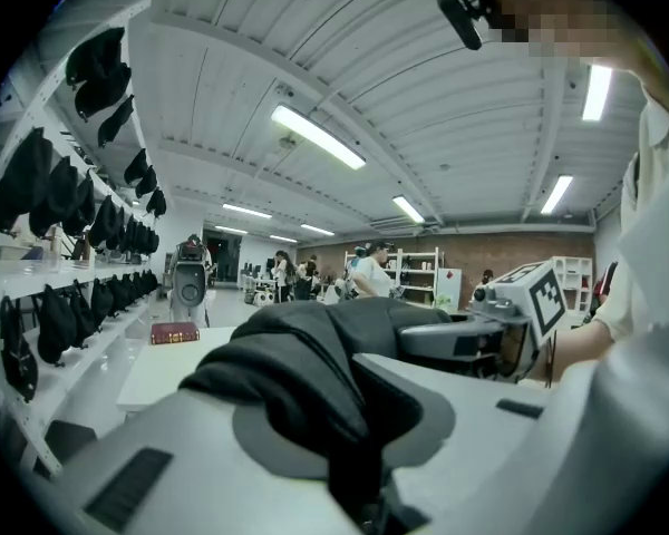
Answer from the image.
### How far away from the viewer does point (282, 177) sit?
It's roughly 2908mm from the lens.

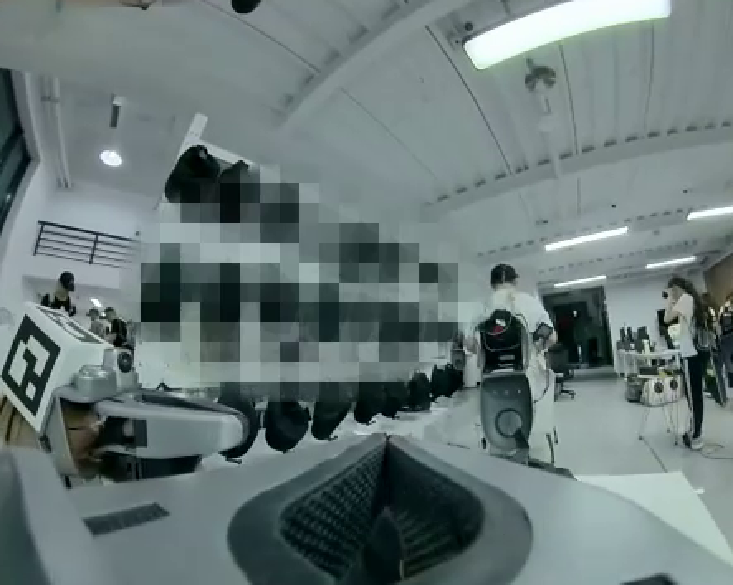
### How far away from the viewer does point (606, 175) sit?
It's roughly 1958mm from the lens.

